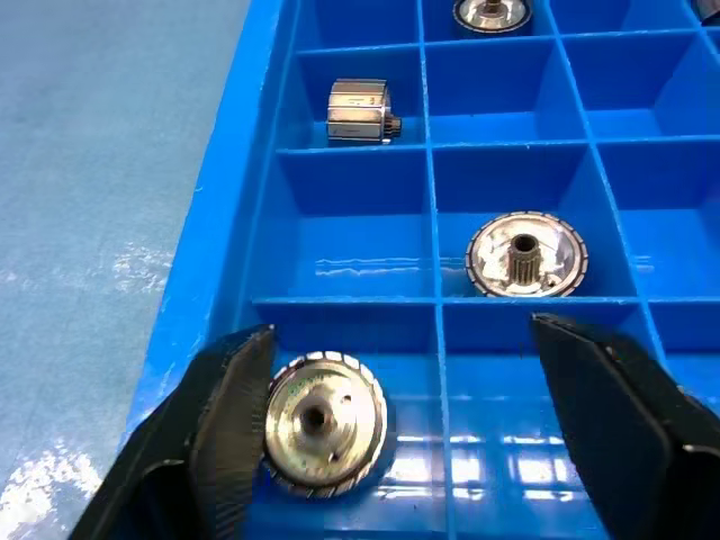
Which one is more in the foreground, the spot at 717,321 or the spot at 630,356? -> the spot at 630,356
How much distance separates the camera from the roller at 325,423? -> 0.12m
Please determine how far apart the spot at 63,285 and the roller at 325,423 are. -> 0.13m
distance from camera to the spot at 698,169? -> 0.15m
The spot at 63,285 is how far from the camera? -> 0.17m
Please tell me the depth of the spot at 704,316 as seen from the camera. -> 0.12m
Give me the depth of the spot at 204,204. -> 0.12m
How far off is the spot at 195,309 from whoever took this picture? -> 0.11m
